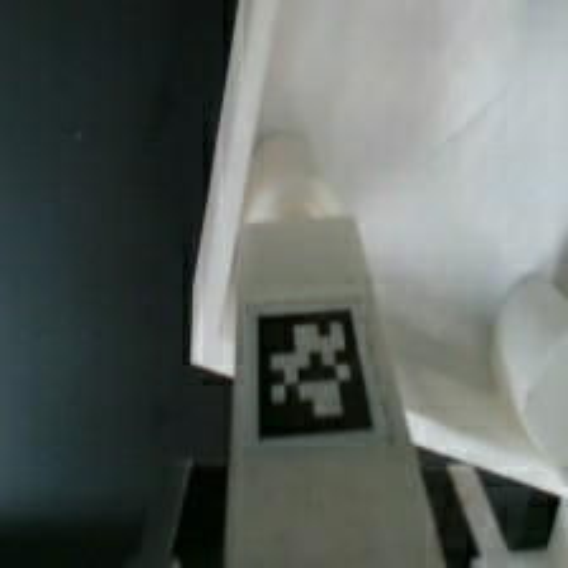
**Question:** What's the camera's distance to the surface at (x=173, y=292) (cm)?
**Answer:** roughly 14.5 centimeters

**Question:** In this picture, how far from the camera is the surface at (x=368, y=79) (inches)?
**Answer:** roughly 5.7 inches

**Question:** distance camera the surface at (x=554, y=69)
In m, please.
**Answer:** roughly 0.157 meters

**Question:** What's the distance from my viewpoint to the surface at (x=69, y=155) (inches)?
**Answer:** roughly 5.0 inches

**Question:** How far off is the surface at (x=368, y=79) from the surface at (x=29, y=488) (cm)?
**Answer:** roughly 15.3 centimeters

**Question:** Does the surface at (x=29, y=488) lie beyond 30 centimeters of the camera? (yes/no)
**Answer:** no

